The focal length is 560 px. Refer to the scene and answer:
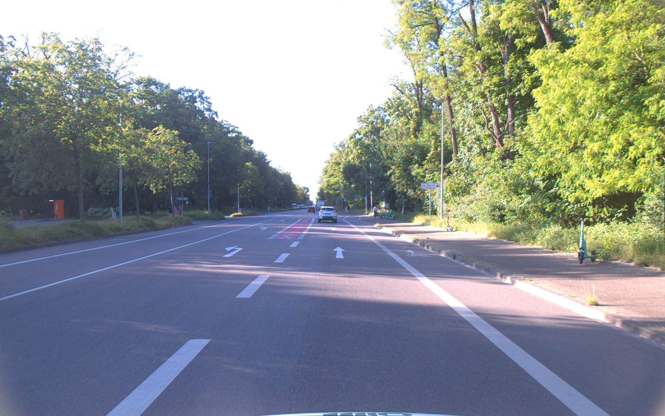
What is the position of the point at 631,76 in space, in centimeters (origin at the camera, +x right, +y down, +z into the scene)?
(937, -387, 1782)

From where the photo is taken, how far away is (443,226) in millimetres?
35763

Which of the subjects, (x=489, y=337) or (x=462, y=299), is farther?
(x=462, y=299)

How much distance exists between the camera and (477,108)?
38.5m

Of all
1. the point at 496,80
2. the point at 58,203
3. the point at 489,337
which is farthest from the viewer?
the point at 58,203

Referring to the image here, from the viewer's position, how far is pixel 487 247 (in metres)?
20.4

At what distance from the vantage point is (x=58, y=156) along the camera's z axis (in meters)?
30.2

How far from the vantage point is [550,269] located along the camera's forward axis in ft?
43.5

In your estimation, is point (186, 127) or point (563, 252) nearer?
point (563, 252)

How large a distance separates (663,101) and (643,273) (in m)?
4.35

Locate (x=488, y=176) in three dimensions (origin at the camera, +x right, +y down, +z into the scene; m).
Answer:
(8.24, -1.48, 30.65)

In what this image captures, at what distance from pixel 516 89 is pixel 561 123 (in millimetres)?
14203

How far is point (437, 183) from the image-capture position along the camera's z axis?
4498cm

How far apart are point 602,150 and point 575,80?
12.6ft

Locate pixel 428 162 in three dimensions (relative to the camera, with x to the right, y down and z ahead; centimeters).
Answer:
(887, -395, 5465)

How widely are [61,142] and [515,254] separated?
22.5 meters

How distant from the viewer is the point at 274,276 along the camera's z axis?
12.3m

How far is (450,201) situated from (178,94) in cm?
5313

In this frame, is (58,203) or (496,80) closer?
(496,80)

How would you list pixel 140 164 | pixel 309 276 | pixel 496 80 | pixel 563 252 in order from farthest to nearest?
pixel 140 164 → pixel 496 80 → pixel 563 252 → pixel 309 276

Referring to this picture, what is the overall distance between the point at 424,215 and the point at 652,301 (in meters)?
36.2

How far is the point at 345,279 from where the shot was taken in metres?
12.0

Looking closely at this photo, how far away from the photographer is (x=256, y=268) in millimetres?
13845
